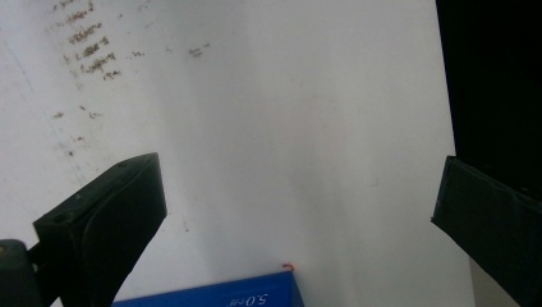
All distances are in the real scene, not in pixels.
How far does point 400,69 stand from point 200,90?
0.472ft

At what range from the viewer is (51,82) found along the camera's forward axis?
21.4 centimetres

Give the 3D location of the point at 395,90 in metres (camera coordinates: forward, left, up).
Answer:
(0.195, -0.088, 0.045)

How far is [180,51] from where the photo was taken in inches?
7.87

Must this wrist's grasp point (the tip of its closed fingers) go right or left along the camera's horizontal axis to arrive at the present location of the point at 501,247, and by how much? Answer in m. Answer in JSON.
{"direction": "right", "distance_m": 0.048}

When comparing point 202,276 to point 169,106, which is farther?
point 202,276

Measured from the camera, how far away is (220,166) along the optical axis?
0.221 meters

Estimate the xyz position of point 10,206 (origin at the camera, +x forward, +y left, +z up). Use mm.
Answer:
(249, 235, -48)

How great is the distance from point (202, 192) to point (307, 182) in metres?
0.086

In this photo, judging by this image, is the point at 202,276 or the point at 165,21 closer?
the point at 165,21

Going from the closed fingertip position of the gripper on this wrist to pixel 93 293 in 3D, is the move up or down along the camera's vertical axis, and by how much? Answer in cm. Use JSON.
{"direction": "down", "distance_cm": 2.3}

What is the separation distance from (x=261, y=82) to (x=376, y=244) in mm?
160

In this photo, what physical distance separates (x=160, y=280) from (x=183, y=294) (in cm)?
2.6

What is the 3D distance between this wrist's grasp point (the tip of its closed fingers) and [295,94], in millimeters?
102

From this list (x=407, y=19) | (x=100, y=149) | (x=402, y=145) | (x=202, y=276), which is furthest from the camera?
(x=202, y=276)

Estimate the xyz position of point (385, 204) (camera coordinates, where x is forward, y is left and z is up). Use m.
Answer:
(0.218, -0.090, -0.040)

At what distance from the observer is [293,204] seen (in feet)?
0.738

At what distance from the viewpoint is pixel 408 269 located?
0.233m

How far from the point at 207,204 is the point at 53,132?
13.9cm

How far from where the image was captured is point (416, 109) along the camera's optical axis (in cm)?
19.8

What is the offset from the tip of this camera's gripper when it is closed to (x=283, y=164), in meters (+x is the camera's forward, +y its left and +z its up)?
(0.103, 0.000, -0.001)

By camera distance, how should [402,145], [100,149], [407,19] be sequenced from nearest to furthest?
1. [407,19]
2. [402,145]
3. [100,149]

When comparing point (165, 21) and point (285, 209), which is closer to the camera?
point (165, 21)

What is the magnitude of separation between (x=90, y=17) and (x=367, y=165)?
0.758 ft

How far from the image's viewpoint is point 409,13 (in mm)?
182

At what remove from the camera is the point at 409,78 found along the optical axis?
0.631 feet

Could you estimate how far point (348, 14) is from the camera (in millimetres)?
185
